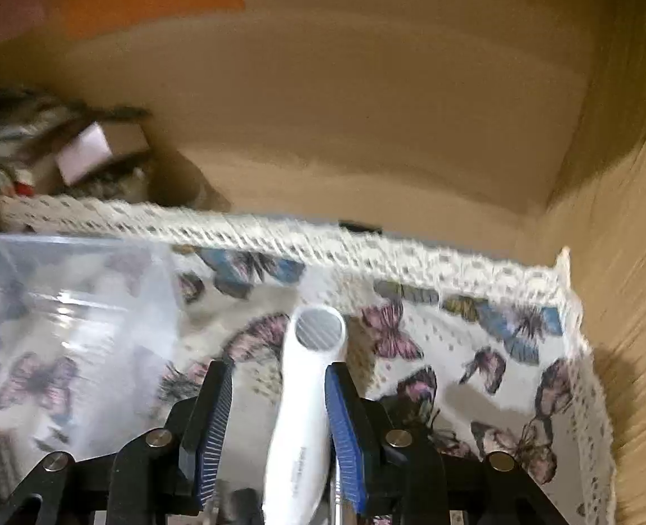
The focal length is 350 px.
Query: In terms of depth, which comes first from the camera: pixel (40, 237) or the bin seen at (60, 277)?
Result: Pretty sure it's pixel (40, 237).
Query: Does the camera see pixel (220, 2) from a shorter distance than pixel (340, 502)? Yes or no?
Result: no
Query: From where the camera sits, does pixel (473, 381) lie nearer than pixel (495, 467)? Yes or no?
Result: no
Query: Is pixel (170, 376) set back farther from the camera than pixel (273, 498)? Yes or no?
Result: yes
Query: Kindly provide the distance between pixel (170, 376) and the bin seen at (60, 277). A rough figure will do.
Result: My estimate is 12 cm.
